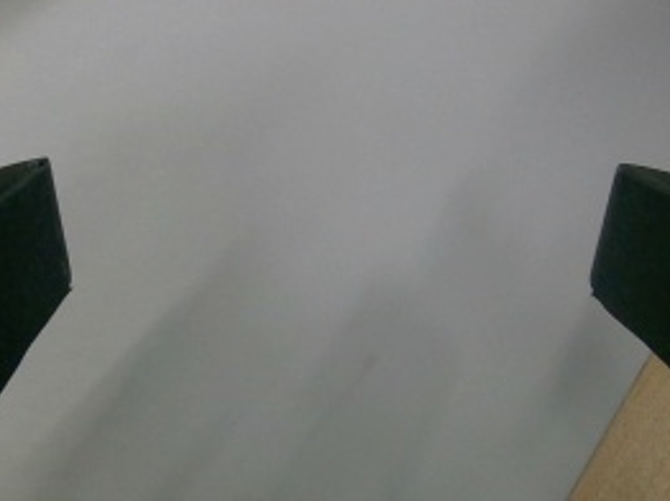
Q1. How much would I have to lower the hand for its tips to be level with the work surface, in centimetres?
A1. 2.6 cm.

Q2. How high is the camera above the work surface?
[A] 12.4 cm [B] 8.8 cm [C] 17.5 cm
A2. A

